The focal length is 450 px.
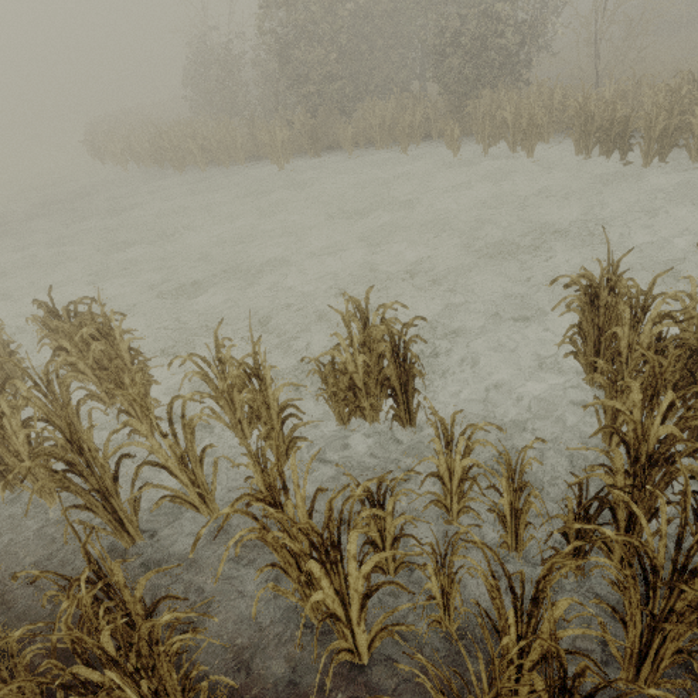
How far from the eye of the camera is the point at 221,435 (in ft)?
20.9

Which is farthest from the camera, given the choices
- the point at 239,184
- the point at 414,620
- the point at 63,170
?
the point at 63,170

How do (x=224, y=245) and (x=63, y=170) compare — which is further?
(x=63, y=170)

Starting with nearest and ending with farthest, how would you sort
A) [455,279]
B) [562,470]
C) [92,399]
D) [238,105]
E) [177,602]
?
[177,602], [562,470], [92,399], [455,279], [238,105]

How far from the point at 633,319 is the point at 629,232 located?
5.50 metres

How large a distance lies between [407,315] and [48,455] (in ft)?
18.4

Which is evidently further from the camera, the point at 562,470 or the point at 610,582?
the point at 562,470

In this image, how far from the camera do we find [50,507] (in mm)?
5693

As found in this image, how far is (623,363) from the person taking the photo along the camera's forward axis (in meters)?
4.60

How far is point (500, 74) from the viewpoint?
1732cm

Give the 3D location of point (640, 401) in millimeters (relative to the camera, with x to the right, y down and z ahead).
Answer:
(2404, 421, 3670)

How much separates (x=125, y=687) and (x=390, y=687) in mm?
1961

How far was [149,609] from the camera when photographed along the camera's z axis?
342cm

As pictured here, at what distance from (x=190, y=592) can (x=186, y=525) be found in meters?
0.83

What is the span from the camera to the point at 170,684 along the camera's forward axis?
9.98 ft

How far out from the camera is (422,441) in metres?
5.63

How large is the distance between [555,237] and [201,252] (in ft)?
29.5

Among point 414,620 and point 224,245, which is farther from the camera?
point 224,245

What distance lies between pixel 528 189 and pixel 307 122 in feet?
34.1

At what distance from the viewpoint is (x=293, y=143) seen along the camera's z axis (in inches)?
808

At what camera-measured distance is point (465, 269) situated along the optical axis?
9.05 m

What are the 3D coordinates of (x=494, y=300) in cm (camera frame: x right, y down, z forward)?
(260, -87, 792)

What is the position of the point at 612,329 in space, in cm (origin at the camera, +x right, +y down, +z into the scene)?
(279, -22, 469)
